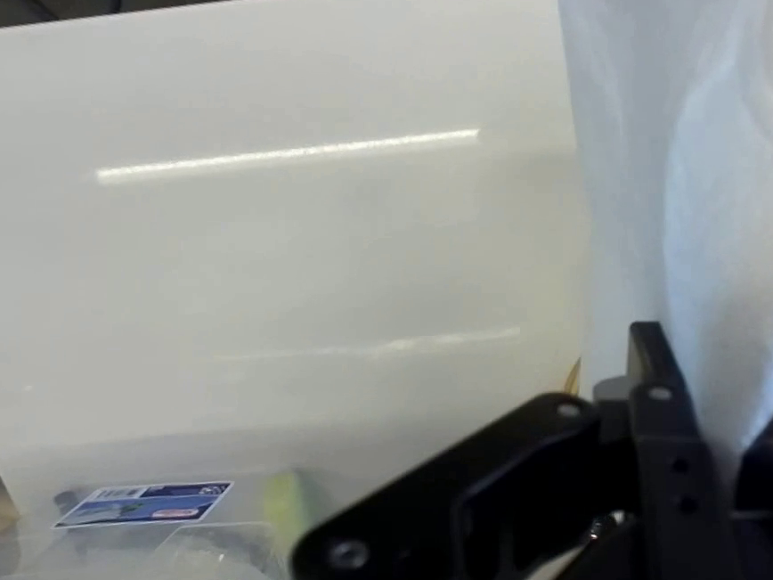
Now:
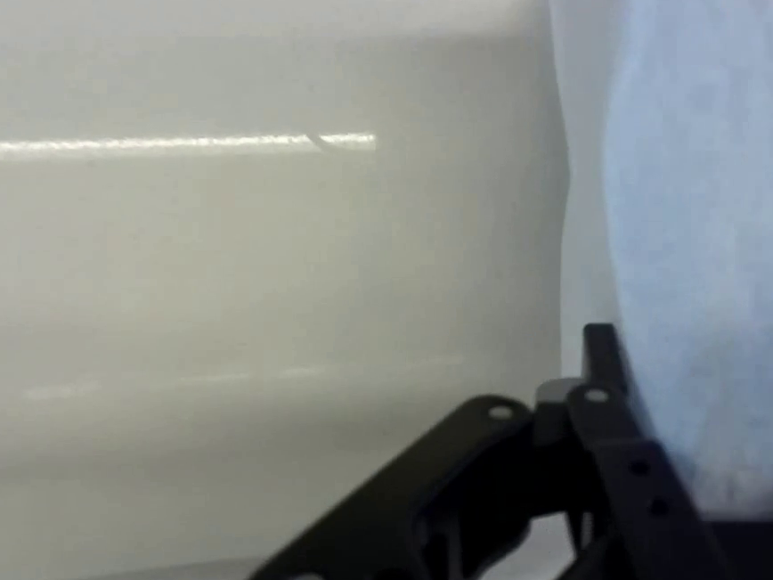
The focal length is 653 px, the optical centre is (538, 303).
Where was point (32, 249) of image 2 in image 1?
[51, 248]
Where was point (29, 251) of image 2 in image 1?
[50, 249]
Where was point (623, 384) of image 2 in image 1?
on the gripper
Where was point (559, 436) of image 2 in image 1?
on the gripper
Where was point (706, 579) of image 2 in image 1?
on the gripper
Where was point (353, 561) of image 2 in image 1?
on the gripper
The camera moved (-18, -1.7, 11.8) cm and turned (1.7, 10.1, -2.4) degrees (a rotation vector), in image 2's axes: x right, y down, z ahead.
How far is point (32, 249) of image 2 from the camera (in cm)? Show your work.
Same point in image 1: (51, 248)
Lens distortion: small
Without the rotation = (51, 248) rotated by (-1.7, -10.1, 2.4) degrees = (-153, 233)
Parallax in x = -153 - 32 = -185 px
Pixels from centre = -153 - 538 = -691 px
Depth = (focal length × move right - pixels from centre × move ahead) / parallax = (653 × (-18) - (-691) × 11.8) / (-185) = (-11754 - (-8153.8)) / (-185) = -3600.2 / (-185) = 19.5 cm
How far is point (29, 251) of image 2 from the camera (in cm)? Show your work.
Same point in image 1: (50, 249)
Lens distortion: small
Without the rotation = (50, 249) rotated by (-1.7, -10.1, 2.4) degrees = (-154, 234)
Parallax in x = -154 - 29 = -183 px
Pixels from centre = -154 - 538 = -692 px
Depth = (focal length × move right - pixels from centre × move ahead) / parallax = (653 × (-18) - (-692) × 11.8) / (-183) = (-11754 - (-8165.6)) / (-183) = -3588.4 / (-183) = 19.6 cm
